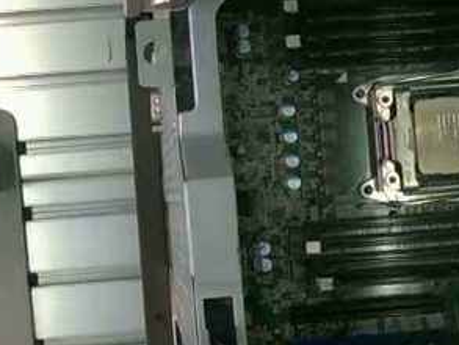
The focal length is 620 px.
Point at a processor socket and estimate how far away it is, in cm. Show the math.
Position in the image: (440, 127)
Endpoints: (437, 74), (447, 198)
Apparent span = sqrt((447 - 437)**2 + (198 - 74)**2) = 124 px
Actual span ~ 7.2 cm
Distance = focal length * actual span / apparent span = 620 * 7.2 / 124 = 36.0 cm
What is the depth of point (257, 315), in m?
0.355
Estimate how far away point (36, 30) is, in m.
0.378
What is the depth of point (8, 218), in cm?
36.8
